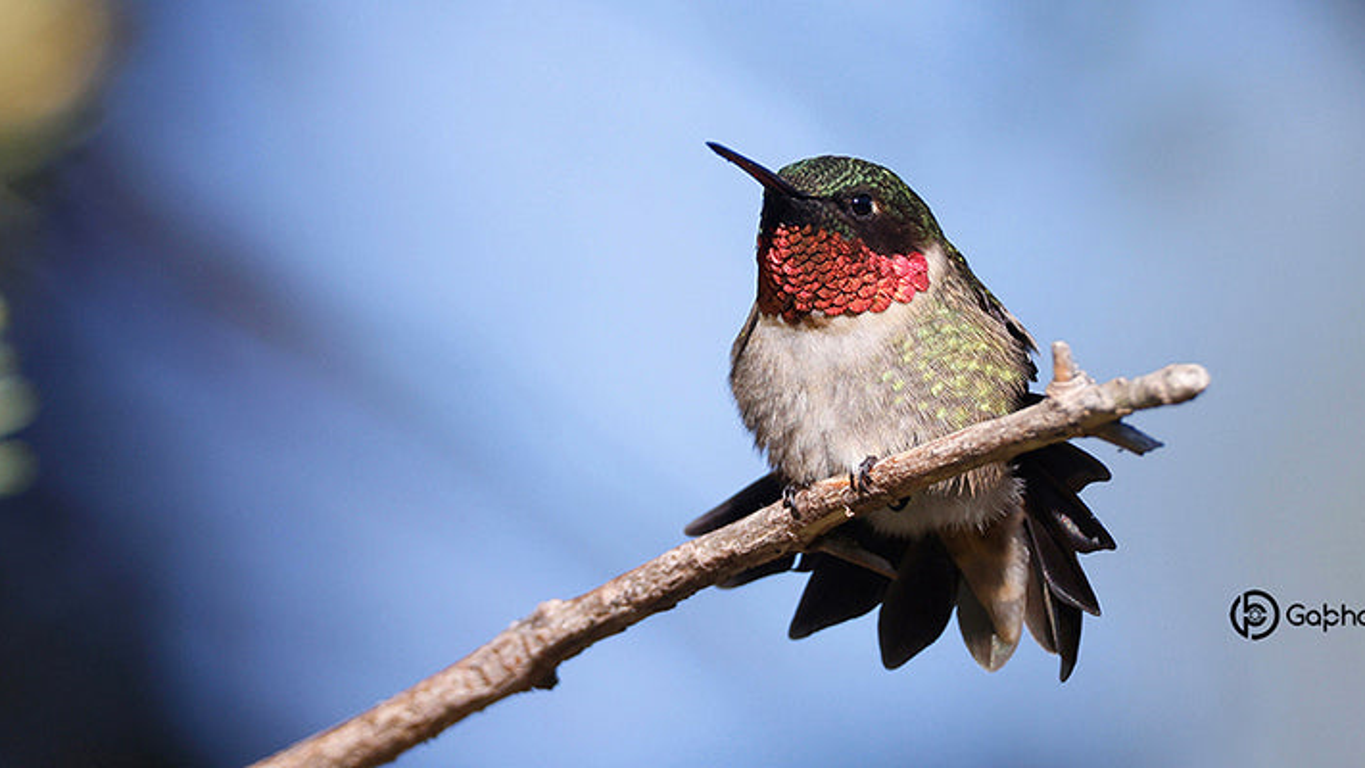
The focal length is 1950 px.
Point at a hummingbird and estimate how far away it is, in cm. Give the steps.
Location: (884, 392)
Edges: (788, 168), (1005, 661)
Size in pixels = √((1005 − 788)² + (661 − 168)²) = 539 px
Actual size ≈ 5.8 cm
Distance = focal length × actual size / size in pixels = 1950 × 5.8 / 539 = 21.0 cm
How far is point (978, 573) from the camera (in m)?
0.221
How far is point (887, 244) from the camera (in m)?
0.209
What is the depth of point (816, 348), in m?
0.215
